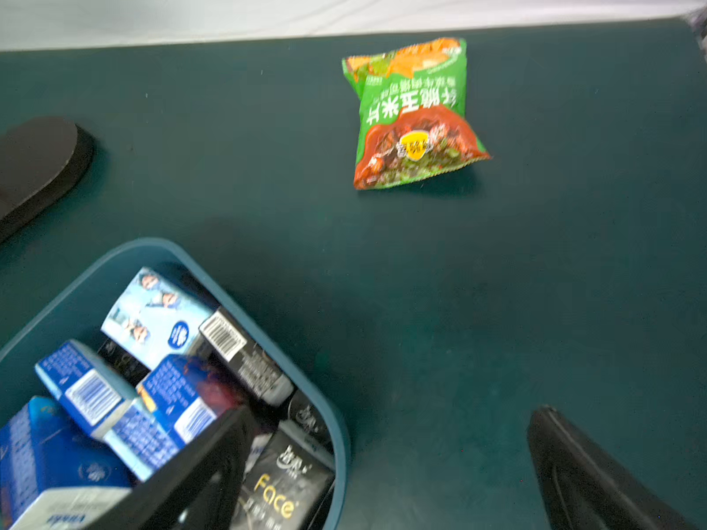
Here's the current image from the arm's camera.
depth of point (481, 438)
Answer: Roughly 21.2cm from the viewpoint.
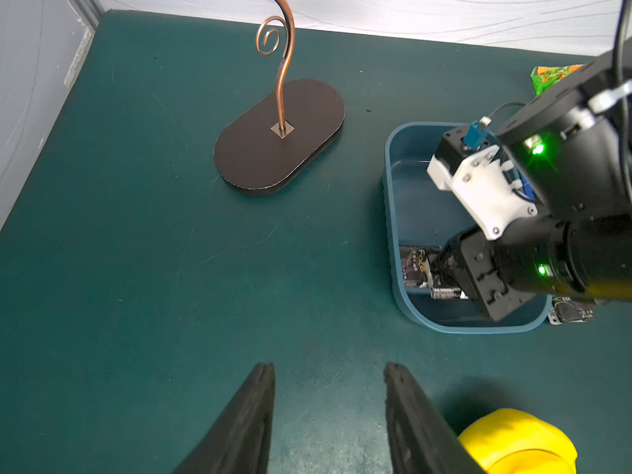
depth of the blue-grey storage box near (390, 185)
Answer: Roughly 30.0cm from the viewpoint.
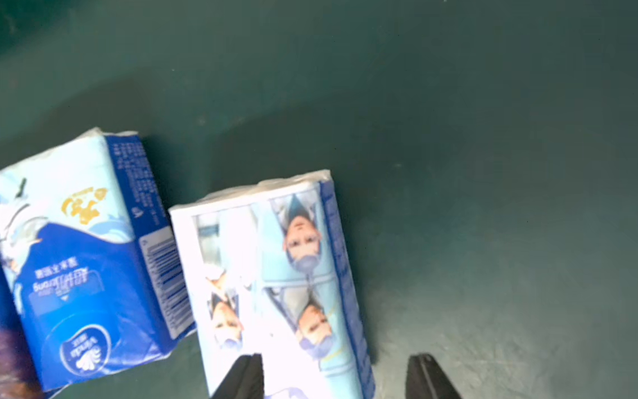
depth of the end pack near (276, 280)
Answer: Roughly 11.7cm from the viewpoint.
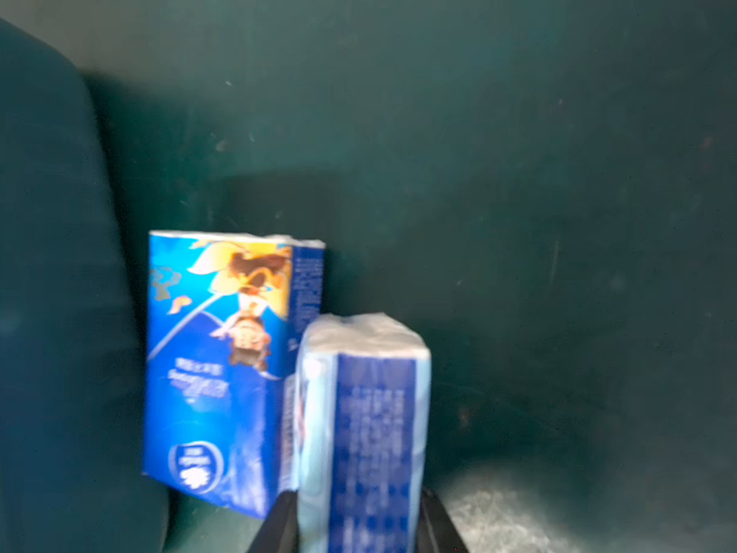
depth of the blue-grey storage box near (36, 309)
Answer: Roughly 11.9cm from the viewpoint.
